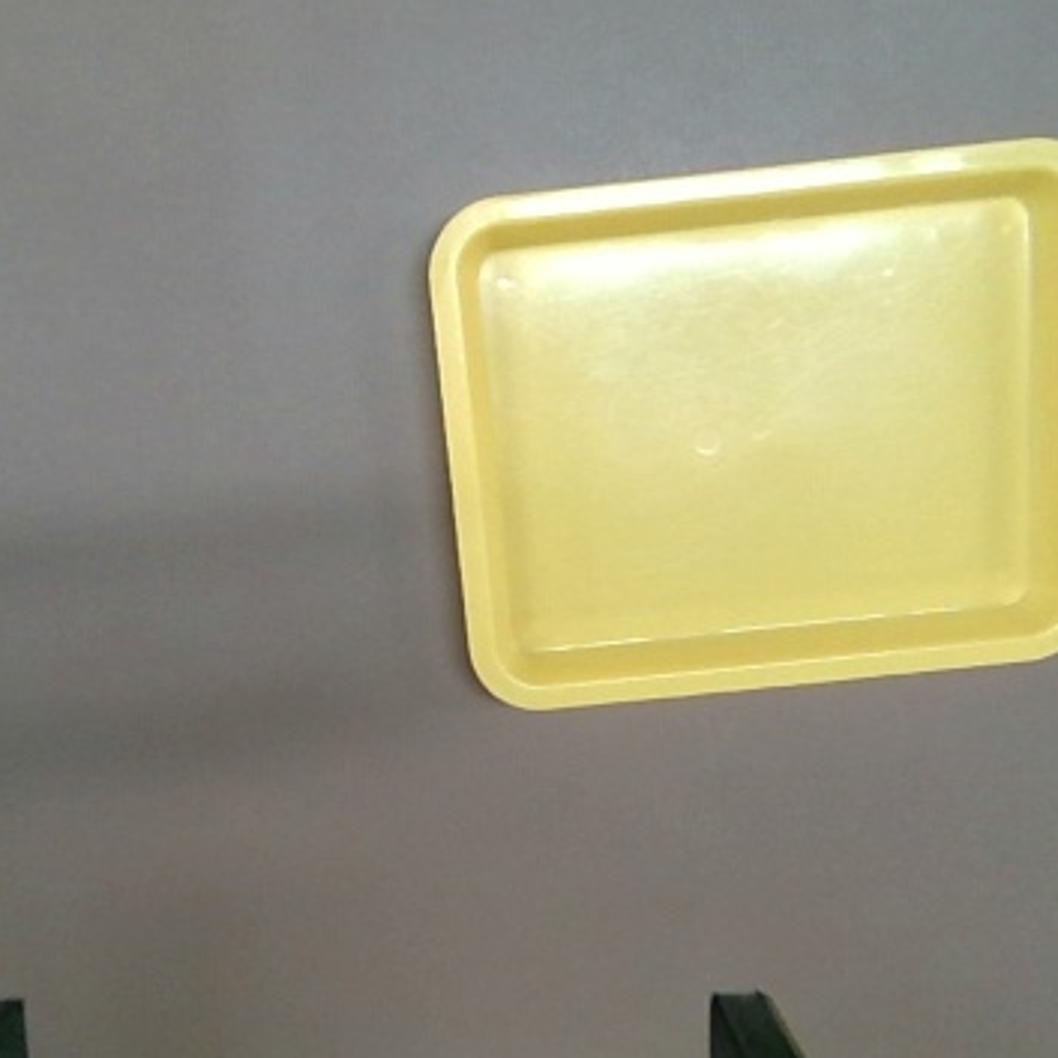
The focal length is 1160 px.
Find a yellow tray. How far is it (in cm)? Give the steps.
Pixel: (777, 412)
Edge pixels: (760, 170), (813, 680)
Size in the image = sqrt((813 - 760)^2 + (680 - 170)^2) = 513 px
True size: about 26.3 cm
Distance = focal length * true size / size in the image = 1160 * 26.3 / 513 = 59.5 cm
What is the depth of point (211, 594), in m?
0.64
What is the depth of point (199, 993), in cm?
69.7
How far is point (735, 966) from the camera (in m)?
0.69
